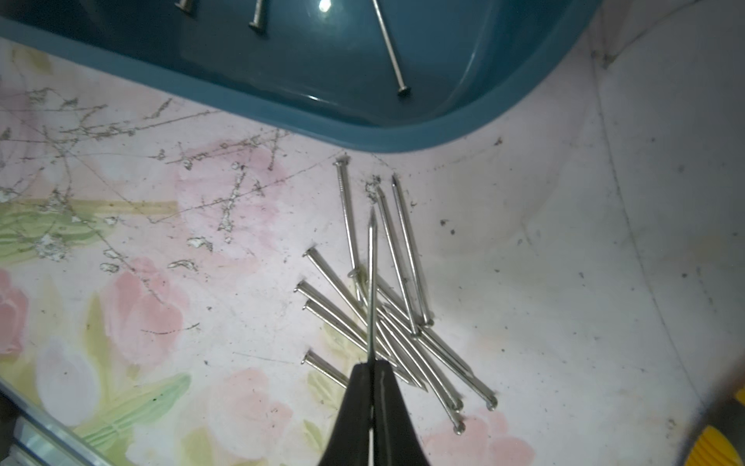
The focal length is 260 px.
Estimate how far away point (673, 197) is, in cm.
11.3
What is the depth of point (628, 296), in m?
0.122
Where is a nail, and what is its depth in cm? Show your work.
Location: (402, 209)
Endpoints: (393, 174), (429, 326)
Size in pixels = √((429 − 393)² + (326 − 174)²) = 156 px
True size ≈ 7.7 cm
Distance = focal length × true size / size in pixels = 260 × 7.7 / 156 = 12.8 cm
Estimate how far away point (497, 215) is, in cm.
12.7
